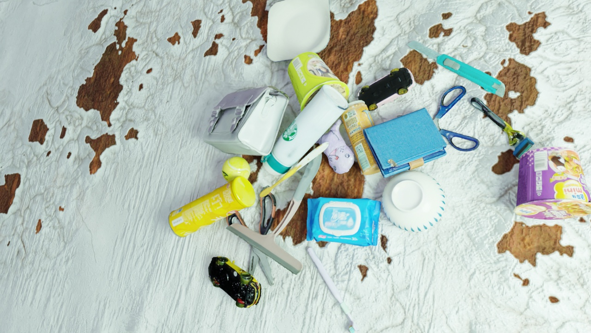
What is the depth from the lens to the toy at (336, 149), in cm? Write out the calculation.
Edges: (331, 127), (348, 171)
Actual span parallel to the image plane ≈ 10.0 cm
Apparent span = √((348 − 331)² + (171 − 127)²) = 47 px
Focal length ≈ 420 px
Distance from the camera = focal length × actual span ÷ apparent span = 420 × 10.0 ÷ 47 = 89.4 cm
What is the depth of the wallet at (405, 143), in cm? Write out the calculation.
Edges: (373, 154), (437, 128)
Actual span parallel to the image plane ≈ 13.3 cm
Apparent span = √((437 − 373)² + (154 − 128)²) = 69 px
Distance from the camera = focal length × actual span ÷ apparent span = 420 × 13.3 ÷ 69 = 81.0 cm
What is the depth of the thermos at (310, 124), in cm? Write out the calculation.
Edges: (339, 92), (270, 173)
Actual span parallel to the image plane ≈ 22.2 cm
Apparent span = √((339 − 270)² + (173 − 92)²) = 106 px
Distance from the camera = focal length × actual span ÷ apparent span = 420 × 22.2 ÷ 106 = 88.0 cm
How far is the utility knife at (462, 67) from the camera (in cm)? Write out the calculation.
Edges: (408, 42), (505, 92)
Actual span parallel to the image plane ≈ 21.5 cm
Apparent span = √((505 − 408)² + (92 − 42)²) = 109 px
Distance from the camera = focal length × actual span ÷ apparent span = 420 × 21.5 ÷ 109 = 82.8 cm
